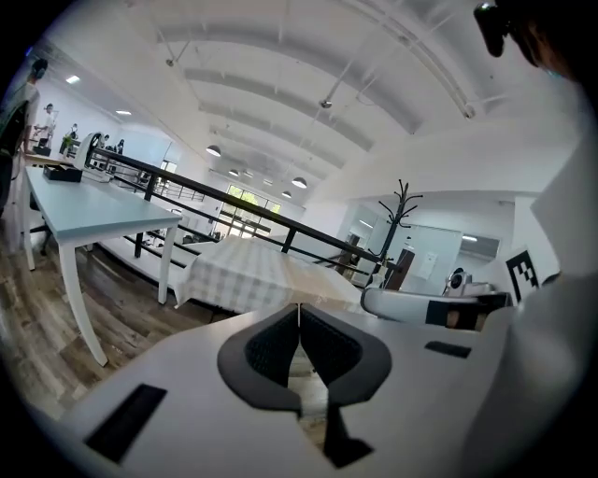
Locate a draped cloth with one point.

(248, 275)

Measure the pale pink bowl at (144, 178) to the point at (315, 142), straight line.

This photo doesn't show any pale pink bowl.

